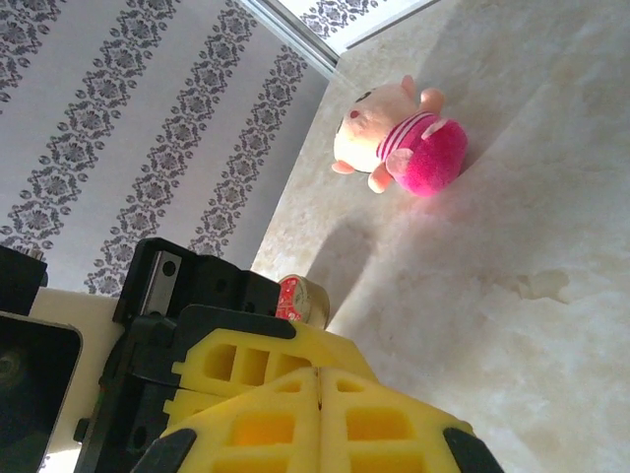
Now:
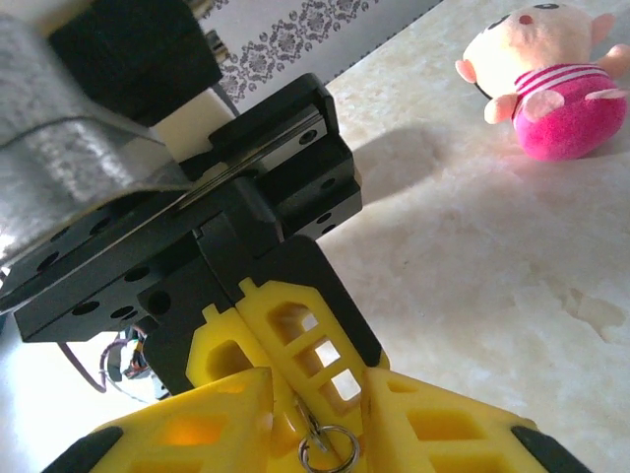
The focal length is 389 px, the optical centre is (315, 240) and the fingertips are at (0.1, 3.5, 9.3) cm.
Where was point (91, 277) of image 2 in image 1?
out of view
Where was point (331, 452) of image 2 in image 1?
out of view
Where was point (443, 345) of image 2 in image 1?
[456, 390]
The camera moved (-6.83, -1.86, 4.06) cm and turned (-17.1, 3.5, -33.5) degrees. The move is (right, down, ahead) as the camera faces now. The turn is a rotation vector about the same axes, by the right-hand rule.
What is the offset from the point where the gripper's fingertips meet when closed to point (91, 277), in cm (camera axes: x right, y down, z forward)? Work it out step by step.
In image 1: out of view, so can't triangulate
Estimated depth ≈ 9.8 cm
Right of the camera = (x - centre x) · depth / focal length = (91 - 315) · 9.8 / 389 = -5.6 cm
Down from the camera = (y - centre y) · depth / focal length = (277 - 240) · 9.8 / 389 = 0.9 cm
From the fingertips = (right, down, depth) - fingertips = (-5.6, 0.9, 9.8) - (0.1, 3.5, 9.3) = (-5.7, -2.6, 0.5) cm
Would closing now pinch that exact spot? no
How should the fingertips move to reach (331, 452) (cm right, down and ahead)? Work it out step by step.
In image 1: out of view, so can't triangulate
Estimated depth ≈ 9.8 cm
Right of the camera = (x - centre x) · depth / focal length = (331 - 315) · 9.8 / 389 = 0.4 cm
Down from the camera = (y - centre y) · depth / focal length = (452 - 240) · 9.8 / 389 = 5.3 cm
From the fingertips = (right, down, depth) - fingertips = (0.4, 5.3, 9.8) - (0.1, 3.5, 9.3) = (0.3, 1.8, 0.5) cm
Would closing now pinch that exact spot? no
